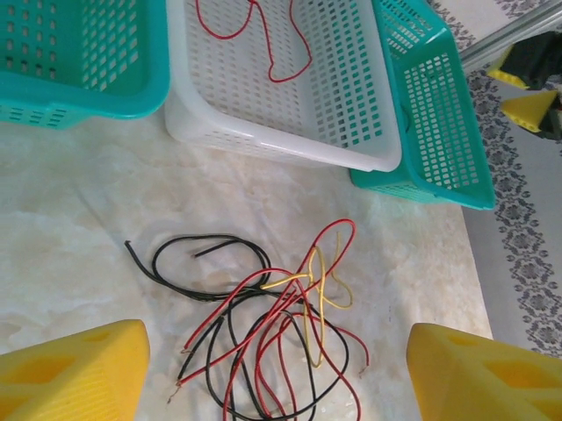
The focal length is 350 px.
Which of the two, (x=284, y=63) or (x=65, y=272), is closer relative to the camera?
(x=65, y=272)

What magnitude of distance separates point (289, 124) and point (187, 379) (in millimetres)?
298

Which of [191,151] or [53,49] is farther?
[191,151]

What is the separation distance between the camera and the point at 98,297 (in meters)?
0.25

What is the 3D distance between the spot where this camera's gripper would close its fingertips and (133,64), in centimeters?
20.3

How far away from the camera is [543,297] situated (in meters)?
0.65

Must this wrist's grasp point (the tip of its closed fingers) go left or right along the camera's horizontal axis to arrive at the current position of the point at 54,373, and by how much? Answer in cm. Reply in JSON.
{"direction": "left", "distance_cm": 4.7}

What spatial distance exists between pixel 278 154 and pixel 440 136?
384 millimetres

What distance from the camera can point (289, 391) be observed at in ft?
1.10

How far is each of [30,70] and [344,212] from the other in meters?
0.36

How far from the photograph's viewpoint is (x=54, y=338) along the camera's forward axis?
229 mm

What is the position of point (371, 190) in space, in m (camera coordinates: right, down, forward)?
(0.144, -0.034, 0.514)

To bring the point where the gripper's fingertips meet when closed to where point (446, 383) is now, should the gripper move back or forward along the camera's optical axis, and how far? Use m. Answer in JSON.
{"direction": "back", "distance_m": 0.019}

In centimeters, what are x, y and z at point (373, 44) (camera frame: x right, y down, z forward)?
(11.7, -20.2, 40.9)

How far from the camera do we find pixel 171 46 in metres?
0.22

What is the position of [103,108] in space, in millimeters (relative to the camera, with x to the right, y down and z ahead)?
(-91, -56, 182)

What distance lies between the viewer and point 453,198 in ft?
1.44

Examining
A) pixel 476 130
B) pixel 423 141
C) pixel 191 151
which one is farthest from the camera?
pixel 423 141

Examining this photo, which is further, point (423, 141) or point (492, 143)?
point (492, 143)

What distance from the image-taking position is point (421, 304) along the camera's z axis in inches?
20.56

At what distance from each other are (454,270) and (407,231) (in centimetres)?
15.4

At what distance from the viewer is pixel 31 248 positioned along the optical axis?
233 mm

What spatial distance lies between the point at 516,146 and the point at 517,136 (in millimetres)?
20

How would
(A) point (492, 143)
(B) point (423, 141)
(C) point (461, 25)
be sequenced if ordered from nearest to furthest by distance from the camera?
(B) point (423, 141)
(C) point (461, 25)
(A) point (492, 143)

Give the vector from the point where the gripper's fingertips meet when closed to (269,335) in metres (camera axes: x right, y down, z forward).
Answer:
(-0.007, 0.085, 0.243)

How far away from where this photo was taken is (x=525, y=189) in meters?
0.68

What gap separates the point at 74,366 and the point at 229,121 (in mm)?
192
